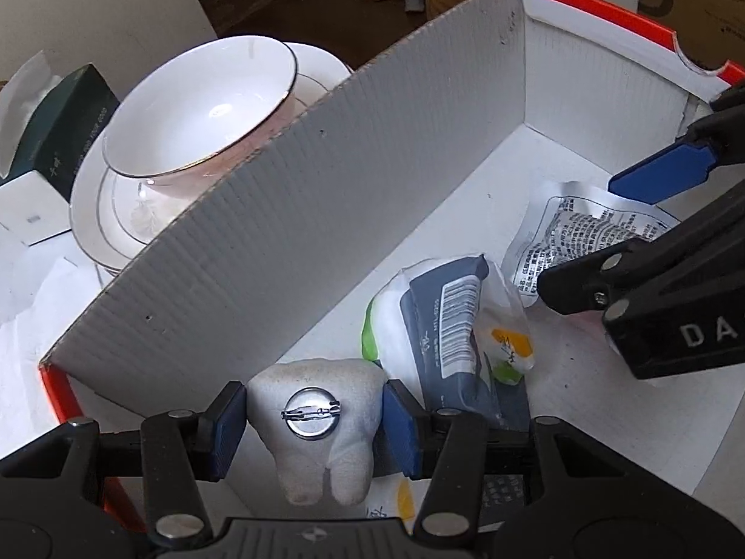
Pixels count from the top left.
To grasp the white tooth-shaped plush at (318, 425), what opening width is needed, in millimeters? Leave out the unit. 40
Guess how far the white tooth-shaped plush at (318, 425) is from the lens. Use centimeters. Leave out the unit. 14.3
